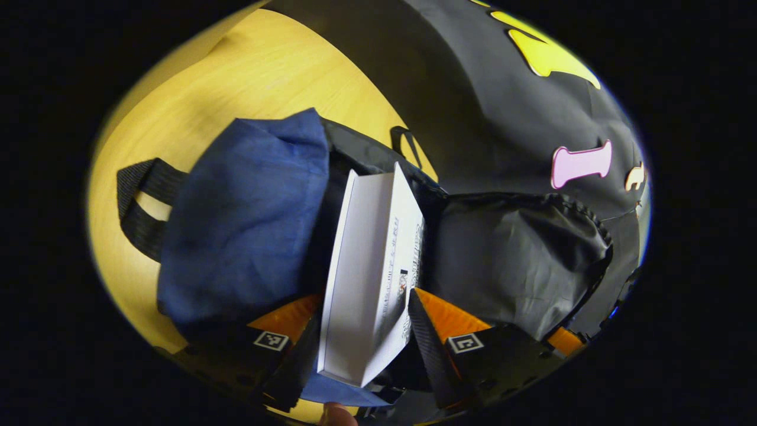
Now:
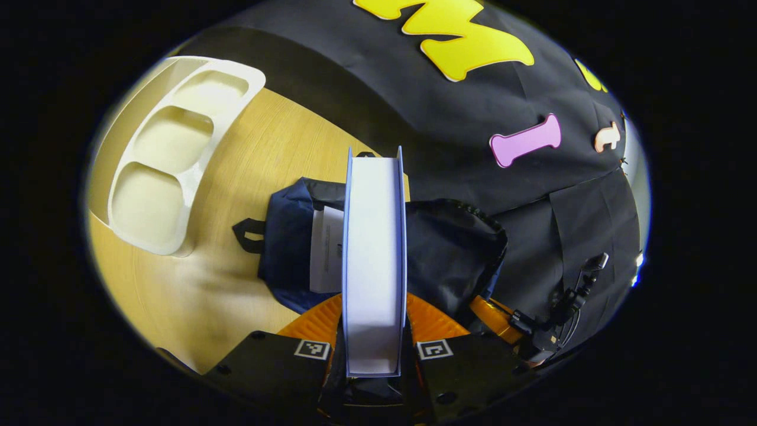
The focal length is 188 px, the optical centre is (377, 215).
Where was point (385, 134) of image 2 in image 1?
[437, 111]
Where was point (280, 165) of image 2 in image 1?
[277, 93]
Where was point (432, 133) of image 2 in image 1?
[498, 125]
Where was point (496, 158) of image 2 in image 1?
[552, 176]
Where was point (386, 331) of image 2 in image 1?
moved
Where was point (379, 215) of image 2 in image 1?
moved
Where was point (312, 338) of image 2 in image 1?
on the gripper
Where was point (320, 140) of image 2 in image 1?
[352, 88]
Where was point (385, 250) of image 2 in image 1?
moved
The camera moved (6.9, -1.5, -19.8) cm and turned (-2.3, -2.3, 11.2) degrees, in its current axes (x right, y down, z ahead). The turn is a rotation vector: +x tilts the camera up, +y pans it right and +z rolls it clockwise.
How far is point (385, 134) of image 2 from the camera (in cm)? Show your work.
Same point in image 1: (437, 111)
Lens distortion: too large to triangulate
Depth by eye ≈ 50.5 cm
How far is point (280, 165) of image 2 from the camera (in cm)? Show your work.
Same point in image 1: (277, 93)
Lens distortion: too large to triangulate
Depth by eye ≈ 33.3 cm
